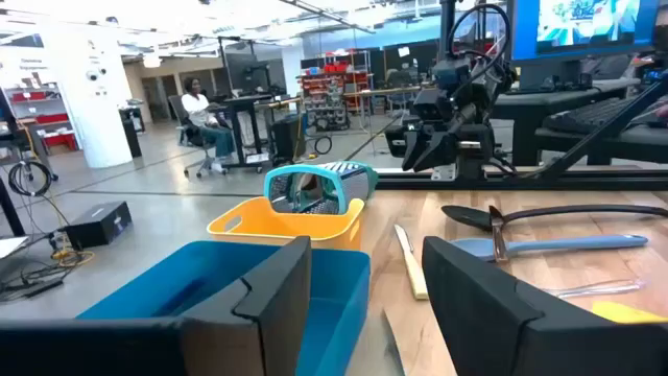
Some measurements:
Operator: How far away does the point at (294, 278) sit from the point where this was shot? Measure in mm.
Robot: It's about 81 mm away.
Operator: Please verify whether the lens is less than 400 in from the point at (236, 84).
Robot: Yes.
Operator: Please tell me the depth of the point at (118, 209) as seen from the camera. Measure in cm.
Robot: It's roughly 275.7 cm from the lens.
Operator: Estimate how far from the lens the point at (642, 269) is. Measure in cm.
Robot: 33.4 cm from the camera.
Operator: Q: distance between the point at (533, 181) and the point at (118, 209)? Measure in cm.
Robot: approx 306.1 cm
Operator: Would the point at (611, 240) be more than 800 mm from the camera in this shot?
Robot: No.
